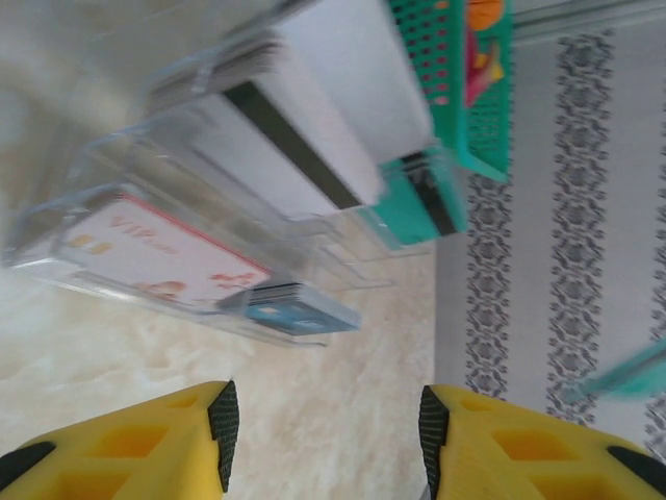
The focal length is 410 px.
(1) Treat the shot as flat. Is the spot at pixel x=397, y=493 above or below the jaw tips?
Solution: below
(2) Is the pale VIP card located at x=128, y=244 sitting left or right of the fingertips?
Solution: left
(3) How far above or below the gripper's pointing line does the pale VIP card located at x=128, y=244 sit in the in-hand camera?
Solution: up 1.0 cm
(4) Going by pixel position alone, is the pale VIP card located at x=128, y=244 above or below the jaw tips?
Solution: above
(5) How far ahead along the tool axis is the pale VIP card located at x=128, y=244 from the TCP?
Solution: 6.5 cm
